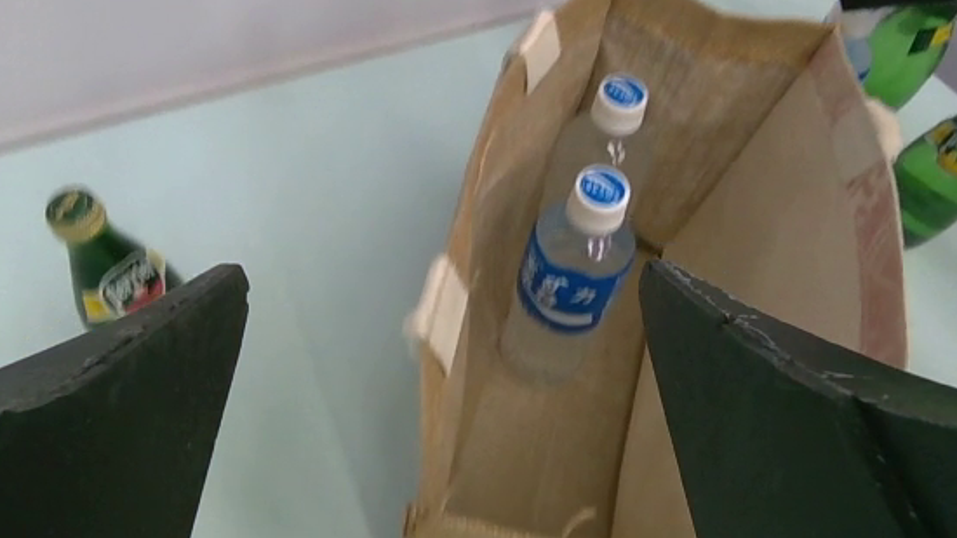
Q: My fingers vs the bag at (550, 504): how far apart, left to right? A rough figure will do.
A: 0.07 metres right
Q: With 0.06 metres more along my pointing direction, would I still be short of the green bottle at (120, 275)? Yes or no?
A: yes
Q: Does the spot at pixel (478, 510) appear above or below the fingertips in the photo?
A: below
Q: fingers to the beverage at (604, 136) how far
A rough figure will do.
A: around 0.29 metres
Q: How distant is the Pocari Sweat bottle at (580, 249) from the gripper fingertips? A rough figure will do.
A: around 0.24 metres
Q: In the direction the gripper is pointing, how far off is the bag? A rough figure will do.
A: around 0.05 metres
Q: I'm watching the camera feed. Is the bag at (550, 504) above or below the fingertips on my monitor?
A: below
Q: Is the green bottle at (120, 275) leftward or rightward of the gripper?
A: left
